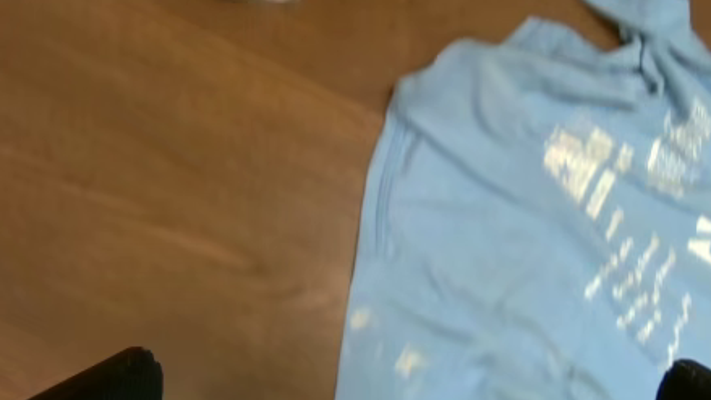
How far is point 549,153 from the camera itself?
0.473 metres

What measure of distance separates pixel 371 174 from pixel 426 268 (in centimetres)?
9.5

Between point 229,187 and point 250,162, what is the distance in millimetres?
27

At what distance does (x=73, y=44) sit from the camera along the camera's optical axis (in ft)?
1.535

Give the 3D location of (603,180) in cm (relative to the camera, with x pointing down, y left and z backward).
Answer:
(-1.8, -23.3, -47.2)

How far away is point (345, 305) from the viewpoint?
0.445 meters

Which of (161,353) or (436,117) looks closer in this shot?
(161,353)

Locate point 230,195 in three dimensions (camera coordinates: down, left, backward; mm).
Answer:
(-4, 103, -454)

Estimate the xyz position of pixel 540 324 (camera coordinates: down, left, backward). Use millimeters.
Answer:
(110, -162, -448)

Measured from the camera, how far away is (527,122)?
475 millimetres

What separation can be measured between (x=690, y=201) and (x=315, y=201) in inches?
14.00

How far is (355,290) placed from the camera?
17.56 inches

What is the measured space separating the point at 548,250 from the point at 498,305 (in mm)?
68

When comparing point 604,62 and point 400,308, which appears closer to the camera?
point 400,308

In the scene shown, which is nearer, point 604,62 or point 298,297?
point 298,297

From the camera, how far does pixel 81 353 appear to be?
429mm

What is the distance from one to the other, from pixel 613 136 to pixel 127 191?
0.435 meters

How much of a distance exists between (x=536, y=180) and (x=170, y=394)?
0.354m

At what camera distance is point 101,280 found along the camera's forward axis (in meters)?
0.438

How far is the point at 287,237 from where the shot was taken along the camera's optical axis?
451 mm

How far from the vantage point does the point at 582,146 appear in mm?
475
